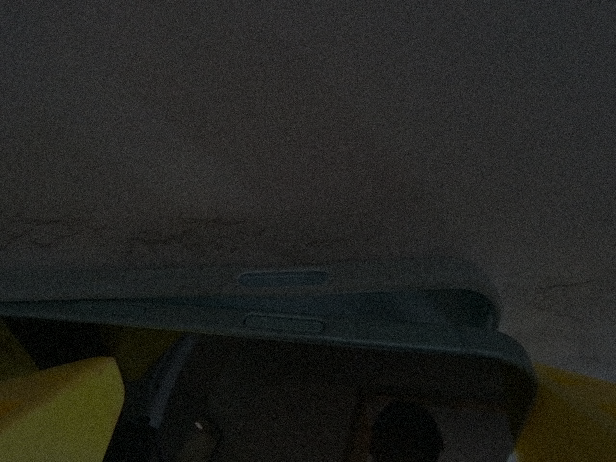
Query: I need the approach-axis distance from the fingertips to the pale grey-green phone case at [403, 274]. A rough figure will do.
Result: 10 mm
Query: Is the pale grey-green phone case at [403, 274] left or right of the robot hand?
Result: right
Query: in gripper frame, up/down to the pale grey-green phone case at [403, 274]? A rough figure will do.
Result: up by 24 mm
